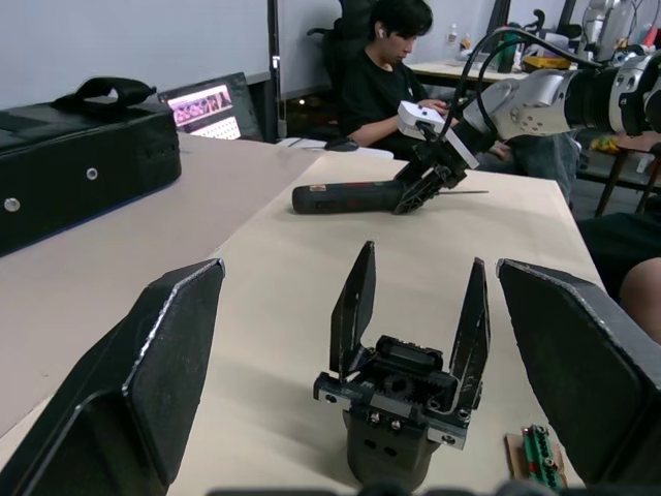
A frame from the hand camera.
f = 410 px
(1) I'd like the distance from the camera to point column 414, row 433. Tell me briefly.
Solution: Maybe 18.4 centimeters.
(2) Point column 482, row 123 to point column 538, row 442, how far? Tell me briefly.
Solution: roughly 35.8 centimeters
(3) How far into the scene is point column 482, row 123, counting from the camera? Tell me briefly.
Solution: Approximately 47.1 centimeters.
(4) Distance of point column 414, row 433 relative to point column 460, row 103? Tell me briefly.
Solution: Just about 43.0 centimeters.
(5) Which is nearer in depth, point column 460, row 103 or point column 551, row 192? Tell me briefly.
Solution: Point column 460, row 103 is closest.
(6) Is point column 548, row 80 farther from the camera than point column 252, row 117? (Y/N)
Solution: N.
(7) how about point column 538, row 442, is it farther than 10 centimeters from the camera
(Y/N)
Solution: Y.
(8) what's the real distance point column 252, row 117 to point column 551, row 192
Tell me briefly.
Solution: 81.9 centimeters or so.
